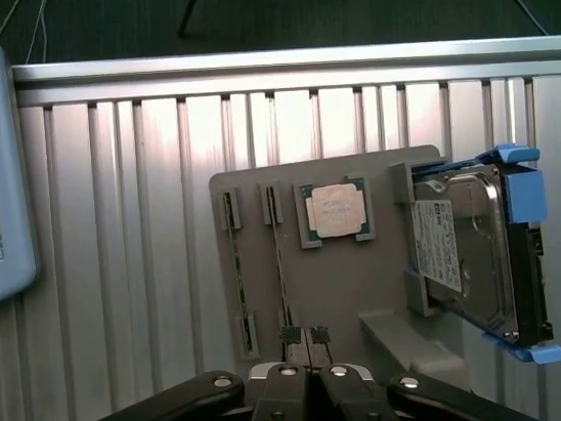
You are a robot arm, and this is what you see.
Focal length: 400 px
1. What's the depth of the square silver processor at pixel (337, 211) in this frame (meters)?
Close to 0.345 m.
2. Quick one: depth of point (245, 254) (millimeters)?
Maybe 356 mm.
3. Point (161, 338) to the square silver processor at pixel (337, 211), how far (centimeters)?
Estimated: 19.5 cm.
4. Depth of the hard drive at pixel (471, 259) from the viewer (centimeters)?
Roughly 24.8 cm.
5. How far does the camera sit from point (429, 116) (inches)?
Approximately 14.5 in.
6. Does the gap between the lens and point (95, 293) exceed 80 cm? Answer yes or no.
No.
